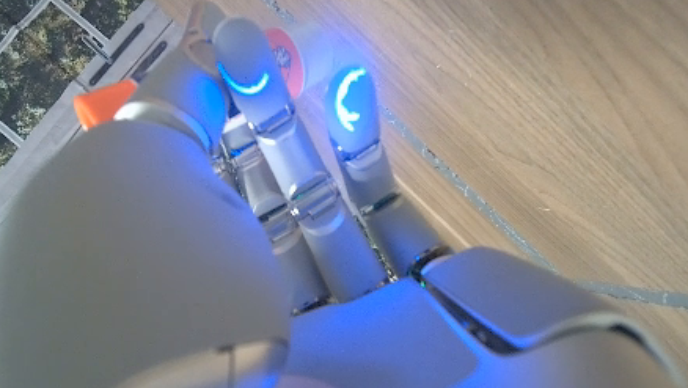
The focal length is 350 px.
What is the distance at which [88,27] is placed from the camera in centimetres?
54.5

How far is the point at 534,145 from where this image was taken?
26.1cm

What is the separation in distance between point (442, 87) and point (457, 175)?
102 millimetres

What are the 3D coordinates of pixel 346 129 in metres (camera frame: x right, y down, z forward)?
(0.000, -0.019, 0.116)

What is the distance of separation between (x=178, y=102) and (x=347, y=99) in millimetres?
50

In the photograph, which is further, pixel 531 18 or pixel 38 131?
pixel 38 131

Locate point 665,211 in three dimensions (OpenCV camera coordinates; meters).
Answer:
(0.189, 0.011, 0.233)

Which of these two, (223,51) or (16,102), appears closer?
(223,51)

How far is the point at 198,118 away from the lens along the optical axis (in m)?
0.09

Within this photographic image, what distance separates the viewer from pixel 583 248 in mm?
312

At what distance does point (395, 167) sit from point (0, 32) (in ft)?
2.11

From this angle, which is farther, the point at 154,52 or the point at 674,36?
the point at 154,52

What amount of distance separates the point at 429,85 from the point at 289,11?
5.85 inches

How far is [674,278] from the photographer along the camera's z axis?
0.27 meters

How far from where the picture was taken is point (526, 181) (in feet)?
0.97

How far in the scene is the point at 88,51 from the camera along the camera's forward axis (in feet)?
1.77

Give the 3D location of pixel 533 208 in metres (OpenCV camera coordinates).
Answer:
(0.156, 0.012, 0.315)

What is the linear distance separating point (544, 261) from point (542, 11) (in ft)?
0.82

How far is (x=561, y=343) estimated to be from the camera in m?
0.06

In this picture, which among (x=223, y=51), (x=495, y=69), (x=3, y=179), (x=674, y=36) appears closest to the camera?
(x=223, y=51)

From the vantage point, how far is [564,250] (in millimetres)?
332

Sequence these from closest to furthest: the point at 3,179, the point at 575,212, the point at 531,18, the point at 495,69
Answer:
1. the point at 531,18
2. the point at 495,69
3. the point at 575,212
4. the point at 3,179

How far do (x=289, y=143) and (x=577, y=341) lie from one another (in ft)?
0.28
